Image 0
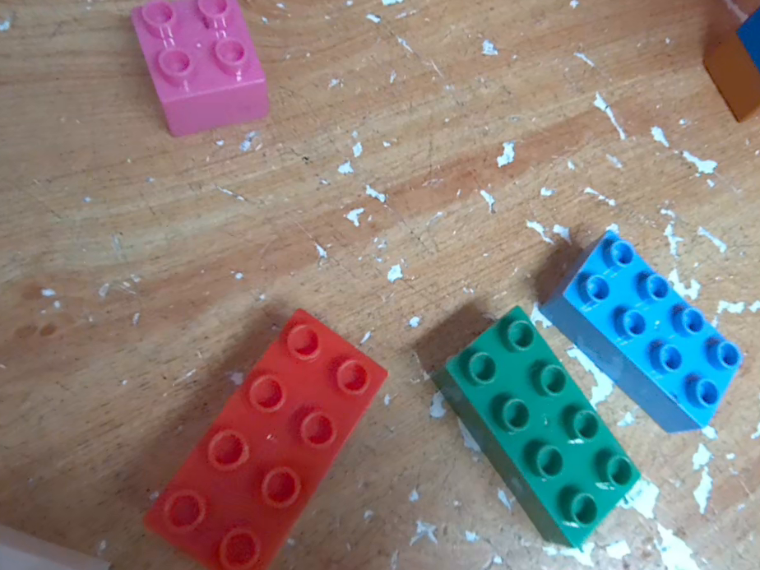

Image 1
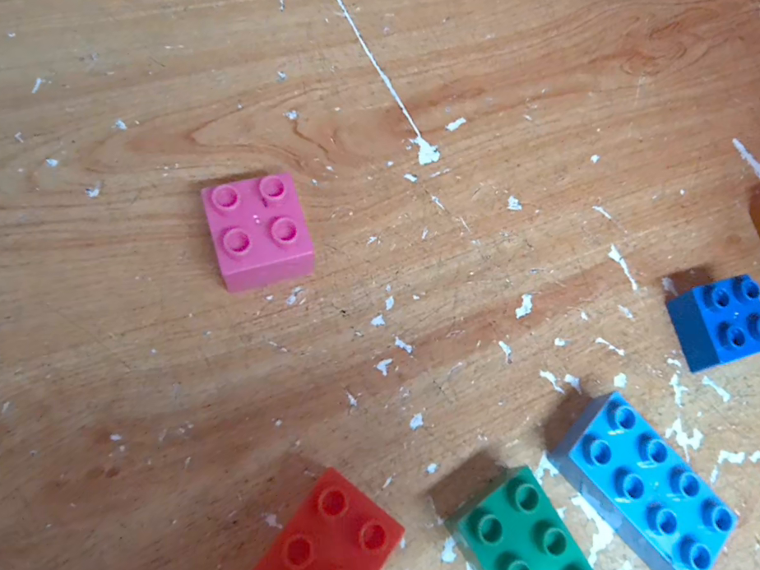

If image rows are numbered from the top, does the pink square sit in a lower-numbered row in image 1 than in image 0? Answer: no
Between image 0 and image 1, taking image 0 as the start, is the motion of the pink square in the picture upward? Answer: no
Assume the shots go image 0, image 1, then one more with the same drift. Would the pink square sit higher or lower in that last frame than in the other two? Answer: lower
